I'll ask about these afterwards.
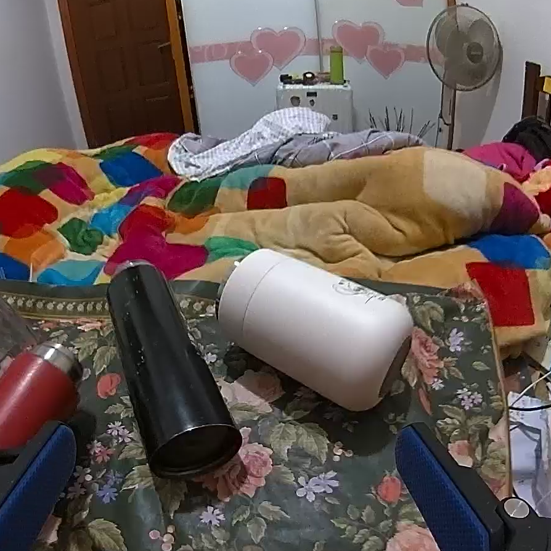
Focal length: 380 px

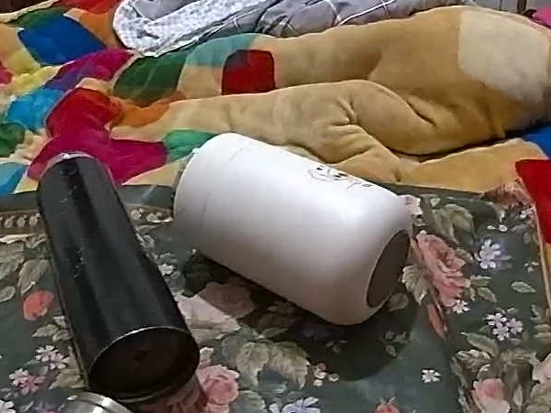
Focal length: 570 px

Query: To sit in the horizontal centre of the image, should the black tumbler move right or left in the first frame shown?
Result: right
